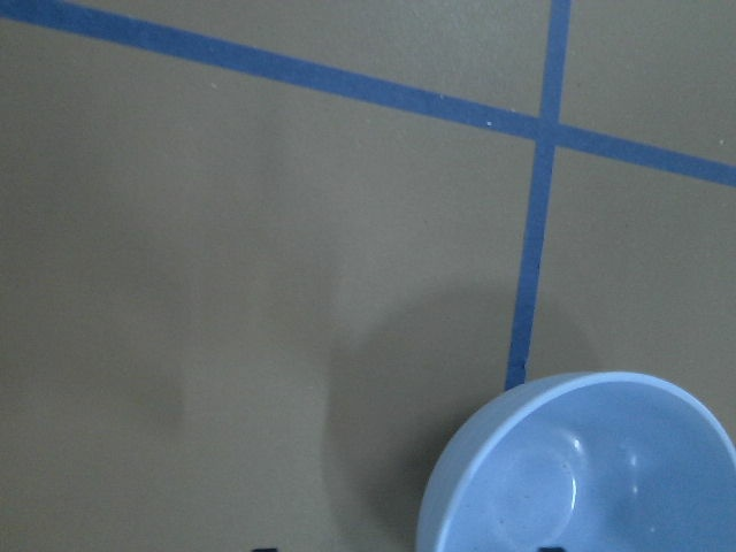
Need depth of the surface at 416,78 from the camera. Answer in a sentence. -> The depth of the surface at 416,78 is 8.5 inches.
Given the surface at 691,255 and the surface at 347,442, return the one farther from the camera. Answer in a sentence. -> Of the surface at 691,255 and the surface at 347,442, the one sitting further away is the surface at 691,255.
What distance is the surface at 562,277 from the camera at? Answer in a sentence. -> Looking through the camera, the surface at 562,277 is about 9.4 inches away.
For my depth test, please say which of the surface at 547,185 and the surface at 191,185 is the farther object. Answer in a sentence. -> Between the surface at 547,185 and the surface at 191,185, the more distant from the lens is the surface at 547,185.
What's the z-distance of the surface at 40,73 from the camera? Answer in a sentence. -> Seen from the camera, the surface at 40,73 lies at a depth of 7.1 inches.
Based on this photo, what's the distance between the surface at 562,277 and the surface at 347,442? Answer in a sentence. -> The direct distance between the surface at 562,277 and the surface at 347,442 works out to 4.7 inches.
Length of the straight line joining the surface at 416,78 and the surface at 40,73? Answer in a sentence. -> From the surface at 416,78 to the surface at 40,73 it is 5.4 inches.
